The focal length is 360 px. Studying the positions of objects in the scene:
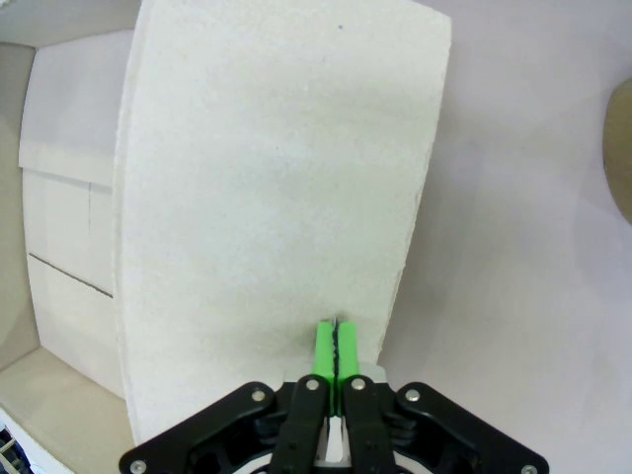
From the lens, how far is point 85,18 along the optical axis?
16.6 cm

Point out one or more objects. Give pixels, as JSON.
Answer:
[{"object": "tape roll", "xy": [621, 147]}]

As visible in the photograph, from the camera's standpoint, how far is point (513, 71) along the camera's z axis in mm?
166

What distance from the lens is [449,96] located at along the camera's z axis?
17.9 centimetres

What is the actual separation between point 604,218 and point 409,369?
168 mm

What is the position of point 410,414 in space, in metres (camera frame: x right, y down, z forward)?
(0.026, 0.047, 0.089)

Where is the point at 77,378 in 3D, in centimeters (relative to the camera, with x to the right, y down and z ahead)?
(-26.3, 14.6, 30.5)

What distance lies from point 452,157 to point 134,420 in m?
0.230

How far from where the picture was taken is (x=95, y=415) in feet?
0.894

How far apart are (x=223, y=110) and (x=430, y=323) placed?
175 mm

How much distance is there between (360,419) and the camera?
8.3cm

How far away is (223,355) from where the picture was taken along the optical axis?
14.3 cm

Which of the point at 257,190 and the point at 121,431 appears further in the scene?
the point at 121,431

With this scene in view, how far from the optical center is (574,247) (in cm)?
18.1

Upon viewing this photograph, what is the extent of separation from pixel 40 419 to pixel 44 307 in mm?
124

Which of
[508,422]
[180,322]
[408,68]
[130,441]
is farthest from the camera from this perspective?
[130,441]

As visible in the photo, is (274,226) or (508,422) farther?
(508,422)

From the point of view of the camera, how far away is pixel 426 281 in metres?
0.209
